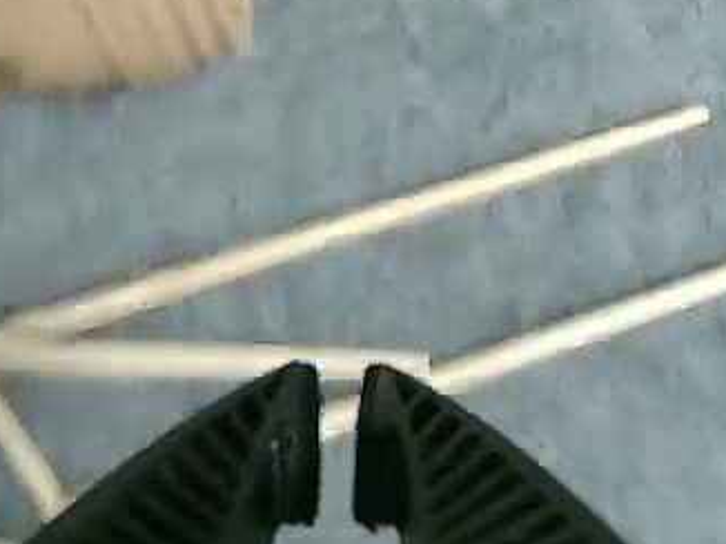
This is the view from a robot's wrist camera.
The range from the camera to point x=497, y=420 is 0.245 meters.
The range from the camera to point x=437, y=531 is 0.099 meters.
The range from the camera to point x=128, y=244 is 0.251 meters.
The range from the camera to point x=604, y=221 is 0.255 meters.
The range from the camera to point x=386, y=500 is 0.119 meters.
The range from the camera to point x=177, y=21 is 0.222 meters.
